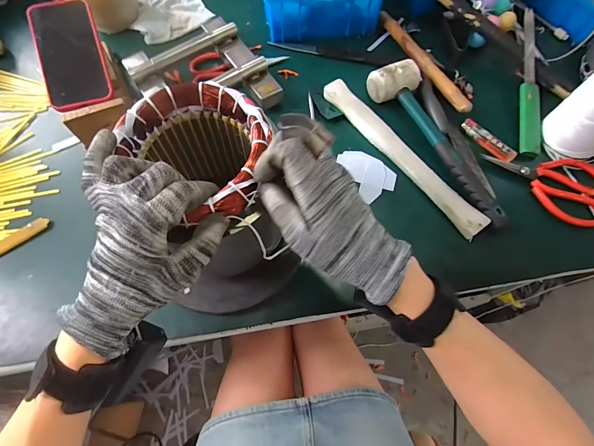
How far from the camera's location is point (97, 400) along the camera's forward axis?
0.24 meters

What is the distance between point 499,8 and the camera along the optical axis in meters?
0.53

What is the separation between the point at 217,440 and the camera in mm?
473

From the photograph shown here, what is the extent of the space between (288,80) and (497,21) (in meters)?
0.36

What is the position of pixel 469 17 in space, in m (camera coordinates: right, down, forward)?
(0.271, -0.324, 0.514)

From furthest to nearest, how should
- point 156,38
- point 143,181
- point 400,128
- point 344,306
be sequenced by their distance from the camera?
point 156,38 → point 400,128 → point 344,306 → point 143,181

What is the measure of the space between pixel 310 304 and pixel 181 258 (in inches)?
7.60

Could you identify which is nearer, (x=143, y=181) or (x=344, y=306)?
(x=143, y=181)

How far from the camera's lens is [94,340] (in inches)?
8.86

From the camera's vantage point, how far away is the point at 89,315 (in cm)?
23.0

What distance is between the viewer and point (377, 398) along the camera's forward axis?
498mm

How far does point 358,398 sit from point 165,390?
28.43 inches

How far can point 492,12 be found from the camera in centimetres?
53.7

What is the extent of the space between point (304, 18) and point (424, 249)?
407 mm

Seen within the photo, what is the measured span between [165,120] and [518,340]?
3.892ft

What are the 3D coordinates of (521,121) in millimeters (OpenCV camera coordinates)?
(320, -145, 465)

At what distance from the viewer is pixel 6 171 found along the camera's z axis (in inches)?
17.74

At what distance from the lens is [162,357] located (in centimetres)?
100.3

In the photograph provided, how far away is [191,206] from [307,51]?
16.95 inches

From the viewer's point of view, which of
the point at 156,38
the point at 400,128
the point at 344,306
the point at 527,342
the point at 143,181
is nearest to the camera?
the point at 143,181

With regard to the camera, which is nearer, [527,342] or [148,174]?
[148,174]

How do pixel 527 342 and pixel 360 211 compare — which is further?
pixel 527 342

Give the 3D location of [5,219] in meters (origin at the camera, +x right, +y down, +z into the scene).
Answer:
(-0.376, -0.005, 0.421)
